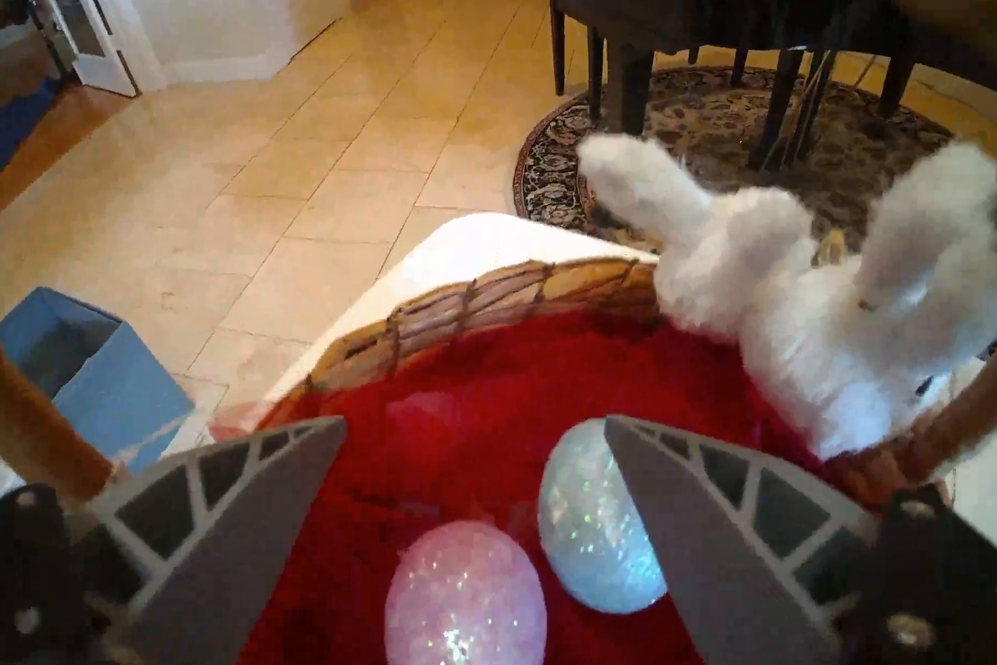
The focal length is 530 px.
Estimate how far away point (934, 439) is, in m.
0.125
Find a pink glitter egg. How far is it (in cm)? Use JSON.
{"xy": [466, 627], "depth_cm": 11.1}
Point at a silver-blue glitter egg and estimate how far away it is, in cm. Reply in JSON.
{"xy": [594, 522], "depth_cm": 13.0}
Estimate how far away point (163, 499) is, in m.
0.081
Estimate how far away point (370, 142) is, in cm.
212.2
